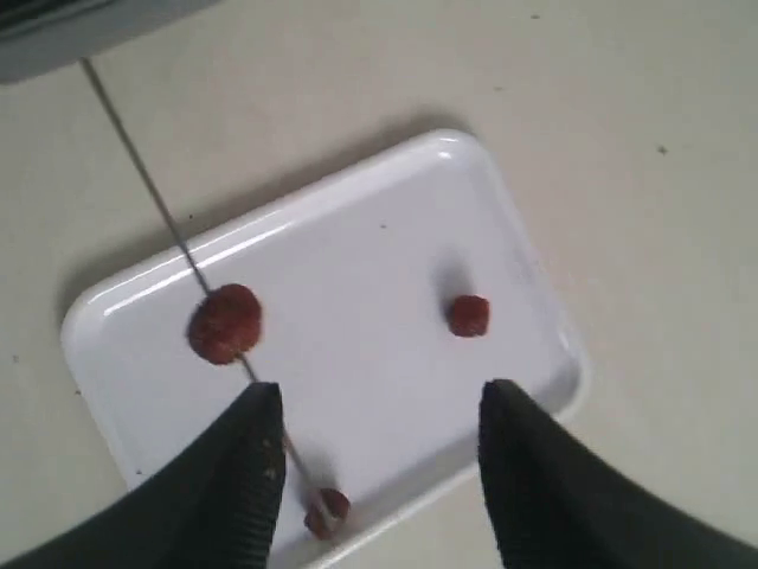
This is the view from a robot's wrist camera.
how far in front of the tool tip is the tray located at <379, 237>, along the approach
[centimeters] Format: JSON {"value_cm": 23}
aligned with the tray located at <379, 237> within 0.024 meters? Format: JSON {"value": false}
